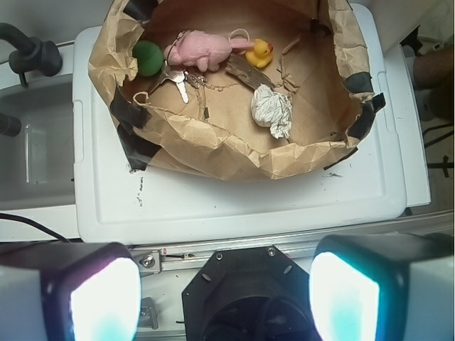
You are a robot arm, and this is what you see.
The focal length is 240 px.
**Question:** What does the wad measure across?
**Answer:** ~4.5 cm

